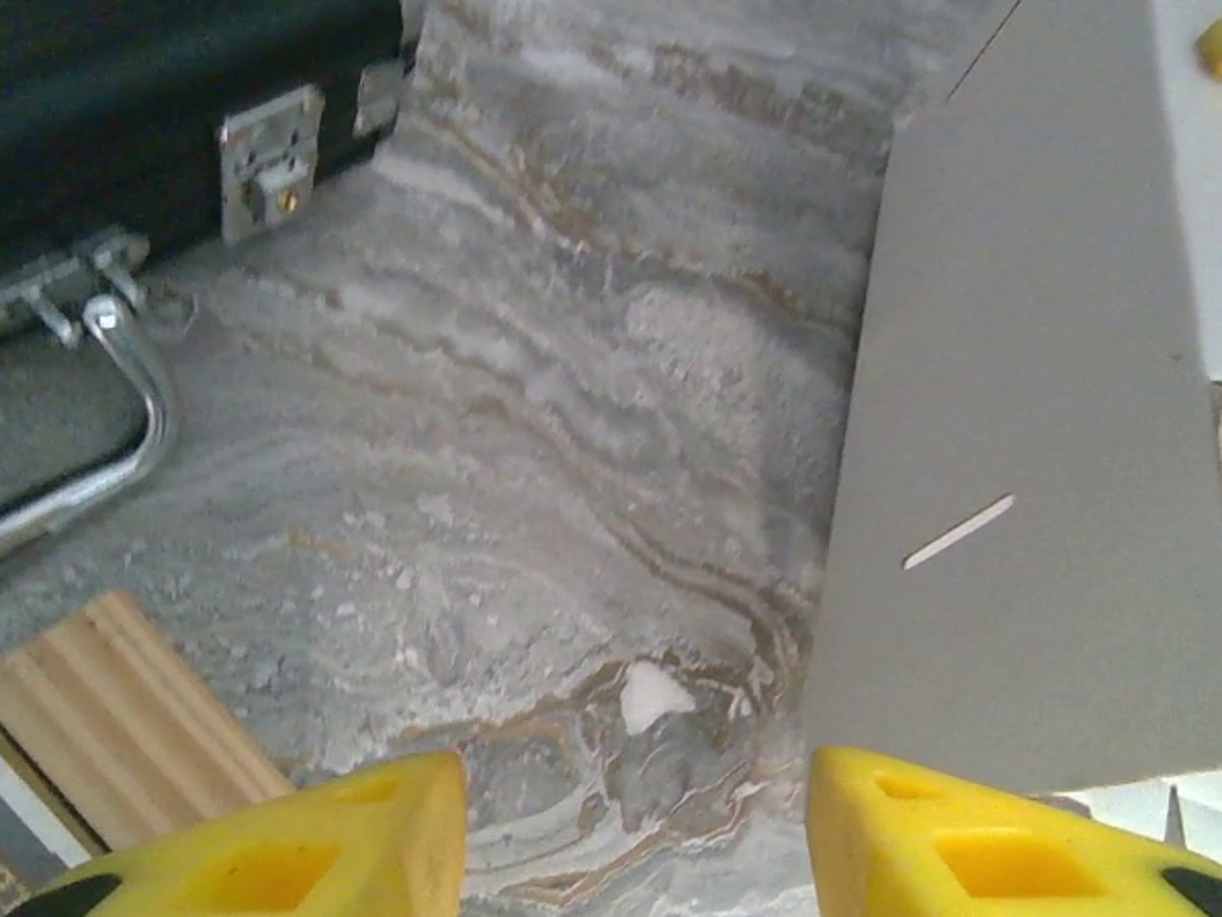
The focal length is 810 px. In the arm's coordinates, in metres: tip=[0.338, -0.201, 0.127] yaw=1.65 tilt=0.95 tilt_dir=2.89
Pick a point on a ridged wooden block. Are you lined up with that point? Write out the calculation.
Ridged wooden block: at (101, 701)
Going straight down, the gripper lands at: (437, 826)
Error right in the picture ≈ -0.071 m
Error up in the picture ≈ 0.021 m
Picture right, in the arm's axes = (cos(yaw), sin(yaw)) = (cos(1.65), sin(1.65)) = (-0.079, 0.997)
Picture up, in the arm's axes = (-sin(yaw), cos(yaw)) = (-0.997, -0.079)
Move = error right × picture right + error up × picture up = -0.071 × (-0.079, 0.997) + 0.021 × (-0.997, -0.079) = (-0.015, -0.072) m
Target = tip + move = (0.338, -0.201) + (-0.015, -0.072) = (0.323, -0.273) m
Length of the move = √((-0.015)² + (-0.072)²) = 0.074 m
Lined up (within 0.02 m)? 0.074 ≥ 0.02, so no
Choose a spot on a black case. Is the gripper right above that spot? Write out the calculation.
Black case: at (95, 103)
Going straight down, the gripper lands at: (437, 826)
Error right in the picture ≈ -0.088 m
Error up in the picture ≈ 0.116 m
Picture right, in the arm's axes = (cos(yaw), sin(yaw)) = (cos(1.65), sin(1.65)) = (-0.079, 0.997)
Picture up, in the arm's axes = (-sin(yaw), cos(yaw)) = (-0.997, -0.079)
Move = error right × picture right + error up × picture up = -0.088 × (-0.079, 0.997) + 0.116 × (-0.997, -0.079) = (-0.109, -0.097) m
Target = tip + move = (0.338, -0.201) + (-0.109, -0.097) = (0.229, -0.298) m
Length of the move = √((-0.109)² + (-0.097)²) = 0.146 m
Lined up (within 0.02 m)? 0.146 ≥ 0.02, so no
